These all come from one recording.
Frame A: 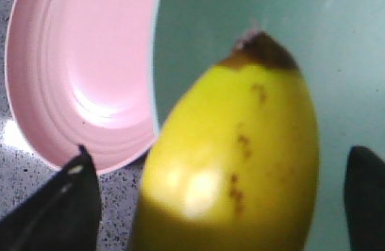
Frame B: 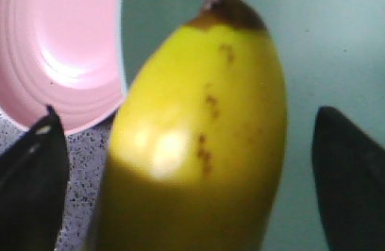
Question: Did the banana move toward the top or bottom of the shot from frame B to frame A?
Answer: Bottom

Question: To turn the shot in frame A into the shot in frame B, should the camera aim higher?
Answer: No

